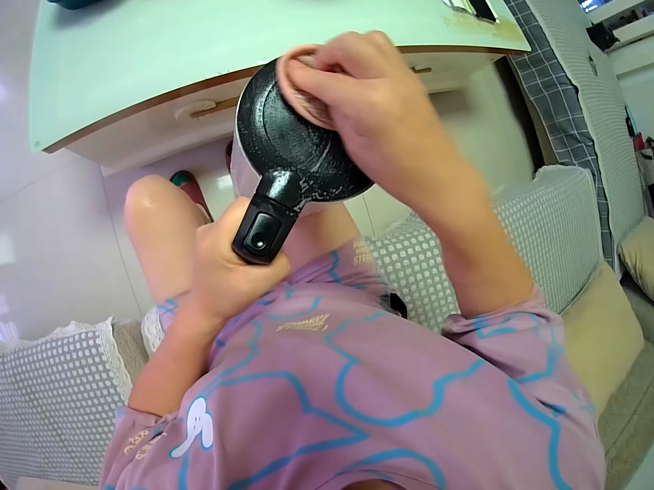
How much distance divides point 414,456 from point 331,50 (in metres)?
0.273

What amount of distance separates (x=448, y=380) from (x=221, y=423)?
17.9cm

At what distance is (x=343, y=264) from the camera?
1.609 ft

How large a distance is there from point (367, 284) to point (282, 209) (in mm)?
316

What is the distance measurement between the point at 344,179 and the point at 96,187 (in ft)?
3.231

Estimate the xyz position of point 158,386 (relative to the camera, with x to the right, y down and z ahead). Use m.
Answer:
(-0.180, 0.158, 0.271)

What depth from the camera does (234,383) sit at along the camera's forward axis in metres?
0.230

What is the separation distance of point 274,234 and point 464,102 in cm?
102.7

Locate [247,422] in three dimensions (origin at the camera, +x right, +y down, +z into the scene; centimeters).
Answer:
(-5.5, 13.1, 19.1)

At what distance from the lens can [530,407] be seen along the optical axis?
165 mm

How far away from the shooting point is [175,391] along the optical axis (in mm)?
269

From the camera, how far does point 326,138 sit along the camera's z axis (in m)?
0.225

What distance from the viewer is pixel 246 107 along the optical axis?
0.686 feet

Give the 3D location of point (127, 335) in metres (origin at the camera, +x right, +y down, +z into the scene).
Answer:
(-0.390, 0.186, 0.494)

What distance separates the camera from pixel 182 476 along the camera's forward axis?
14.6cm

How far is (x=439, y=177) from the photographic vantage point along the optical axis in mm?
189

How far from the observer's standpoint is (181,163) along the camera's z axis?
30.89 inches

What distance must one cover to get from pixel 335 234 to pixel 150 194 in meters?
0.290
